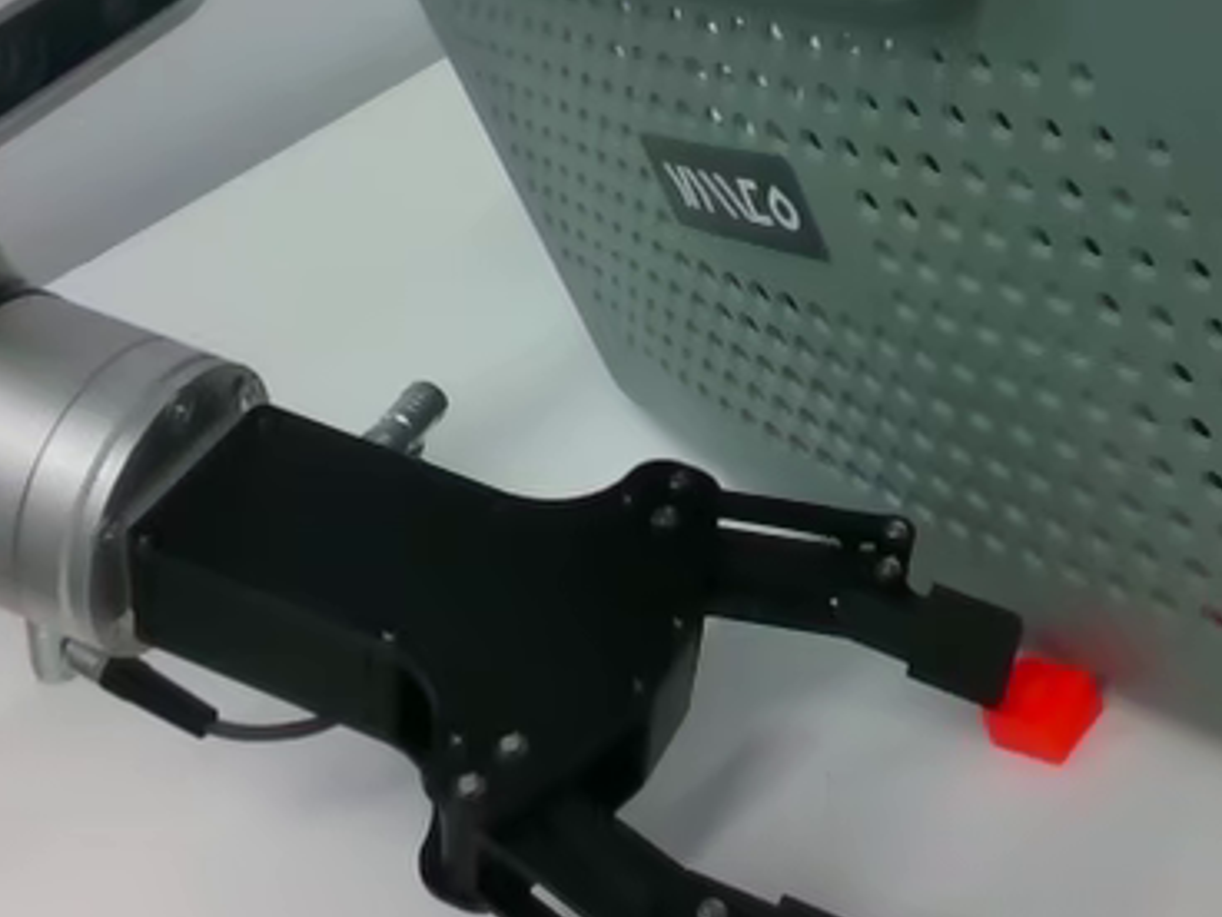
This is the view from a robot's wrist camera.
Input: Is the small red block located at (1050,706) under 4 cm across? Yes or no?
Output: Yes
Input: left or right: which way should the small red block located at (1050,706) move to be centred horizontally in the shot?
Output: Left
